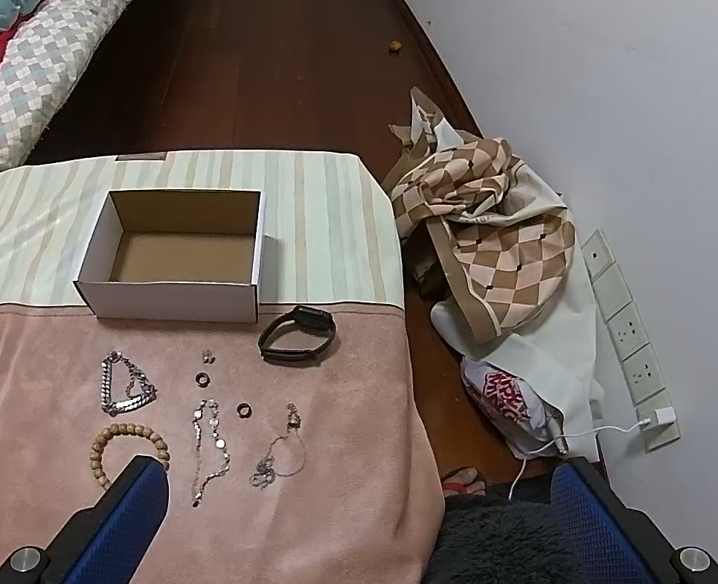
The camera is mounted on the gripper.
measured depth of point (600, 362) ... 818 millimeters
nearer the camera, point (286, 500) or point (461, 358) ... Point (286, 500)
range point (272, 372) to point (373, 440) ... 115 millimeters
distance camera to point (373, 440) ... 406 millimeters
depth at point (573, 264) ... 867 millimeters
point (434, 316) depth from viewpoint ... 966 millimeters
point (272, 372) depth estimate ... 426 millimeters
